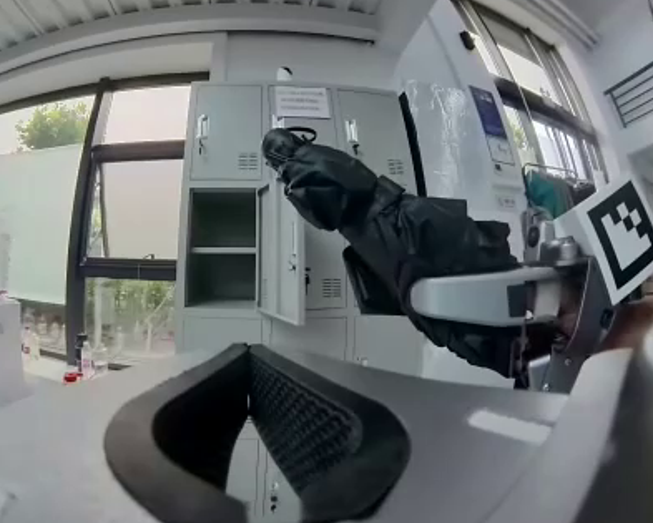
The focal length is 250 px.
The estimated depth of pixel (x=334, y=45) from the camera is 148.0 centimetres.
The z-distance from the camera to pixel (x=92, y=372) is 104.1 centimetres.
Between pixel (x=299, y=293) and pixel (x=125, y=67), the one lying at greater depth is pixel (x=125, y=67).
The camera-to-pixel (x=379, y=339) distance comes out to 95.1 centimetres.
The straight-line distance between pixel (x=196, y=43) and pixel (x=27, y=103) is 175.4 centimetres.
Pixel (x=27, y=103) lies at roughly 88.6 centimetres from the camera.
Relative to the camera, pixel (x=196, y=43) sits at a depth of 115.5 centimetres.
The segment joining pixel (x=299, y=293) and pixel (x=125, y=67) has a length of 209.2 centimetres.
